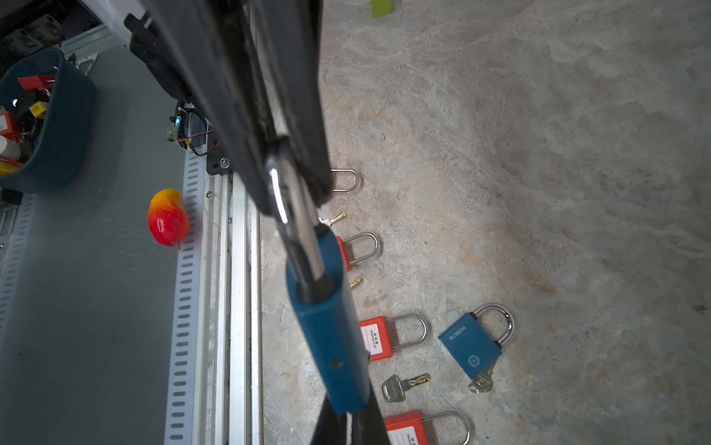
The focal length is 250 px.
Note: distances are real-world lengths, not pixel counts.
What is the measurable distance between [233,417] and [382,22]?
0.549 meters

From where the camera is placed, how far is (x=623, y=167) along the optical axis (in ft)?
0.856

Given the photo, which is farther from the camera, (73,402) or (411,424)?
(73,402)

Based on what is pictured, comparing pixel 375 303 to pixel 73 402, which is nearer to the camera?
pixel 375 303

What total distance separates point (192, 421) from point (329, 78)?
1.552 ft

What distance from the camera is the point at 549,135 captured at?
0.938ft

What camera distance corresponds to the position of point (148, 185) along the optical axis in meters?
0.414

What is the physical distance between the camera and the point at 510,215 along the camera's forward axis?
276mm

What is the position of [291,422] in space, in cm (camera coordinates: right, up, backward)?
(-5.7, -19.1, -28.1)

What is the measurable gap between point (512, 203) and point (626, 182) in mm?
106

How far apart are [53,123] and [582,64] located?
779 millimetres

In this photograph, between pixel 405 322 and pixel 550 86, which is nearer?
pixel 405 322

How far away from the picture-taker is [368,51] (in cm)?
37.6

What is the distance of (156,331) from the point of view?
346 mm

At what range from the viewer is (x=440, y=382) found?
255 millimetres

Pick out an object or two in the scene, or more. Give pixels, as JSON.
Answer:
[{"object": "blue padlock", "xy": [330, 327]}]

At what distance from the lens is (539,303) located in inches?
9.86

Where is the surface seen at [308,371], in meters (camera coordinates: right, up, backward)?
(-0.039, -0.141, -0.289)
